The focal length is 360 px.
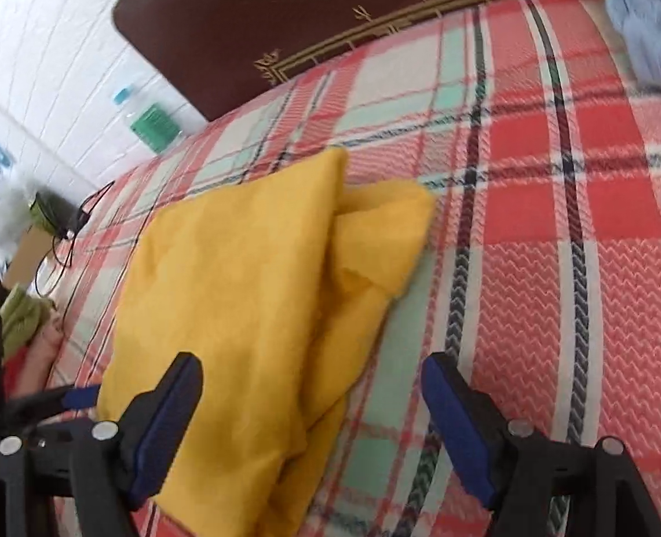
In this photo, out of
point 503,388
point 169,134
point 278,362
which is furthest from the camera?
point 169,134

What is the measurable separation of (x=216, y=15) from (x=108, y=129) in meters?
0.454

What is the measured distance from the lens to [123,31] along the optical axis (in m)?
0.370

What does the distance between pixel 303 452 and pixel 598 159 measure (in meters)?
0.177

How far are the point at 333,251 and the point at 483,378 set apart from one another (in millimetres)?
77

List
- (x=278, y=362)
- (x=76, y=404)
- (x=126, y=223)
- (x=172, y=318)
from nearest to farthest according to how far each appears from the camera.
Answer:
(x=278, y=362), (x=172, y=318), (x=76, y=404), (x=126, y=223)

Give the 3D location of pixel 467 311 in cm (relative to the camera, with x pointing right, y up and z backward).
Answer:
(5.3, -1.7, -13.0)

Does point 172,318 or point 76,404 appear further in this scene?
point 76,404

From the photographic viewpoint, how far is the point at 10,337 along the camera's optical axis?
0.324 meters

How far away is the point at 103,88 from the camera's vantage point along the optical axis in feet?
1.671

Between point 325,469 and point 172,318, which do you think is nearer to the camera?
point 325,469

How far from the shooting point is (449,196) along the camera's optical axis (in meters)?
0.164

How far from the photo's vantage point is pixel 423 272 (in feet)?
0.495

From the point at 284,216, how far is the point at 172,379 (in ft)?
0.294

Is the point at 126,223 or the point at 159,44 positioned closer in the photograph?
the point at 159,44

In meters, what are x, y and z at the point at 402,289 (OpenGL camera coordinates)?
(0.029, -0.008, -0.144)

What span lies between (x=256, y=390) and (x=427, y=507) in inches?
3.00

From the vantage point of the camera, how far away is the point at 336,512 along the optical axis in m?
0.114

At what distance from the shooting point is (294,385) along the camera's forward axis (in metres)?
0.128

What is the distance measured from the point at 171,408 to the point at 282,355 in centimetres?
5.3

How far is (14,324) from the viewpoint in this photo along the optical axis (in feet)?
1.079

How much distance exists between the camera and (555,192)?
12.9 cm

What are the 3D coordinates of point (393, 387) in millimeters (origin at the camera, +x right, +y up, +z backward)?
(25, -46, -131)
